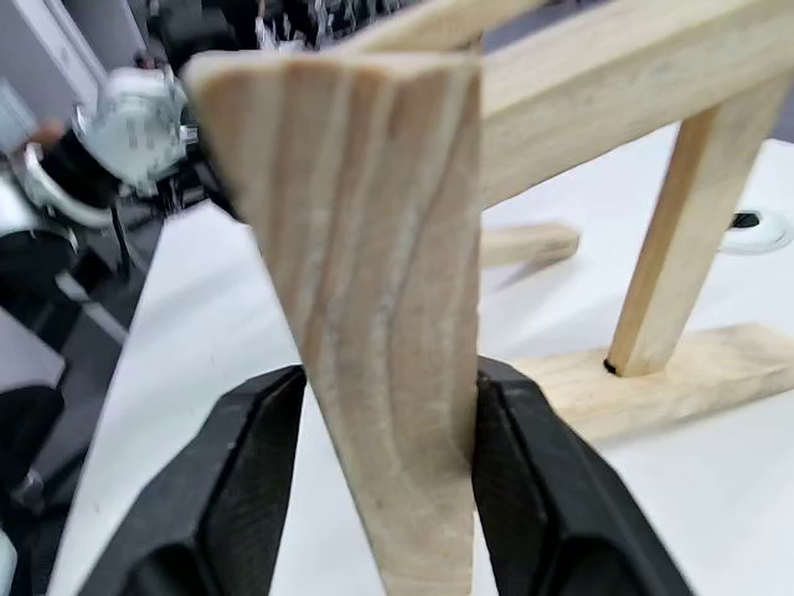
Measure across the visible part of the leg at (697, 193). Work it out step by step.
Actual span ≈ 12.6 cm
Endpoints: (620, 376), (739, 94)
Span in the image = √((739 - 620)² + (376 - 94)²) = 306 px
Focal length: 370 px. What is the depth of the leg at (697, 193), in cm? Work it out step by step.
Distance = focal length · actual span / span in the image = 370 · 12.6 / 306 = 15.2 cm
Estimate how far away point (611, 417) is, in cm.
18.8
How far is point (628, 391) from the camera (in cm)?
18.9
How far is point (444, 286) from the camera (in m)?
0.067
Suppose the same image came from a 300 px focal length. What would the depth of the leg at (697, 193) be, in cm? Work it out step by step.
Distance = focal length · actual span / span in the image = 300 · 12.6 / 306 = 12.4 cm
